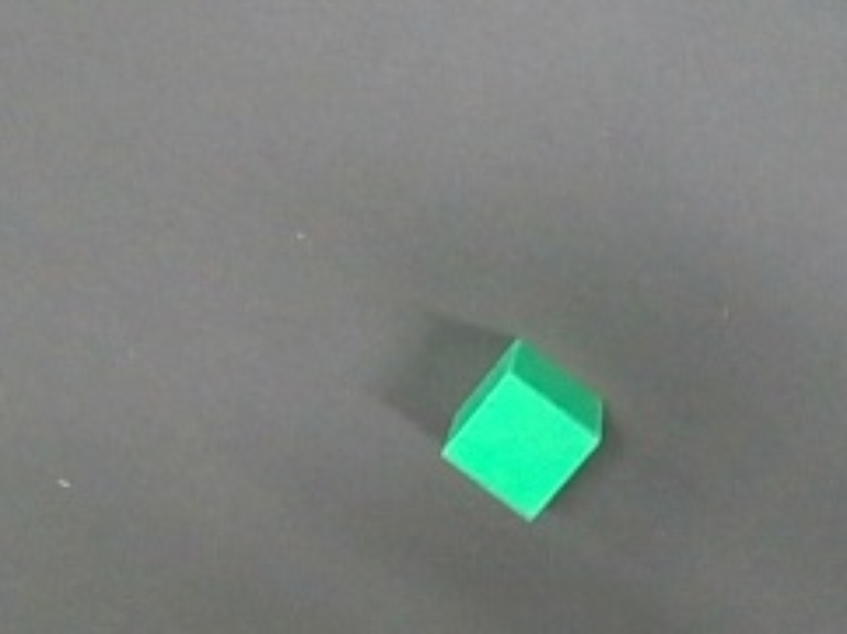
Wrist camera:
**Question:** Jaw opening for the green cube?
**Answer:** Approx. 3.8 cm

